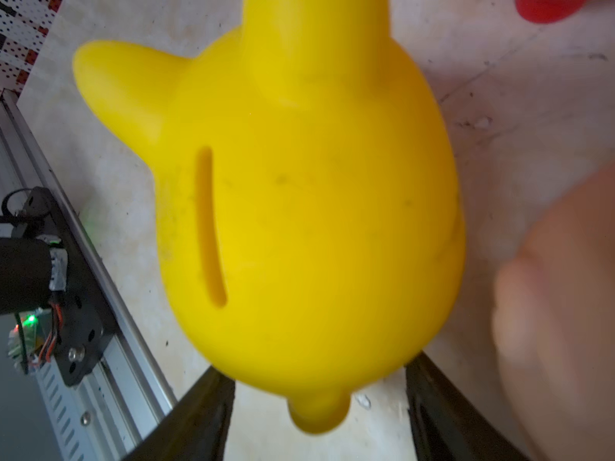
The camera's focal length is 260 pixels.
Q: How far back from the lens is the spot at pixel 142,235?
A: 22.4 centimeters
Q: Quick one: depth of the spot at pixel 38,282?
A: 23.1 centimeters
Q: Please report the distance between the lens and the spot at pixel 162,223.
A: 6.6 centimeters
Q: how far away is the spot at pixel 155,408 from the camera in this shot
A: 19.5 centimeters
Q: Is it the spot at pixel 406,430 or the spot at pixel 16,417 that's closer to the camera?
A: the spot at pixel 406,430
Q: Compute the norm of the vector from the spot at pixel 38,282 to the spot at pixel 54,262.
A: 1.8 centimeters
Q: depth from camera for the spot at pixel 54,262
A: 24.2 centimeters
